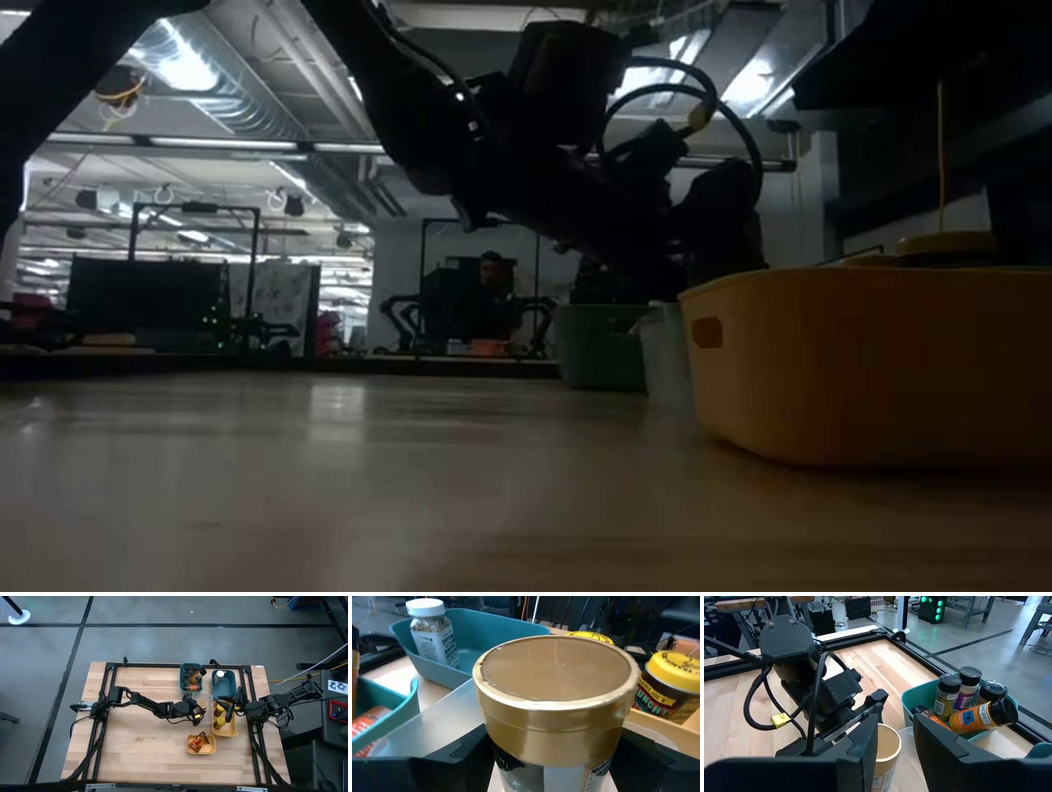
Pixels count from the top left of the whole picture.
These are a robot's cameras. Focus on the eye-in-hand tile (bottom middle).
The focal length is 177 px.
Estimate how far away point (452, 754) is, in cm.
6.1
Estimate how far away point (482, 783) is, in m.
0.08
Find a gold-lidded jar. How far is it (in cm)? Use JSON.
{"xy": [556, 705], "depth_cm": 4.8}
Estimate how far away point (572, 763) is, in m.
0.06
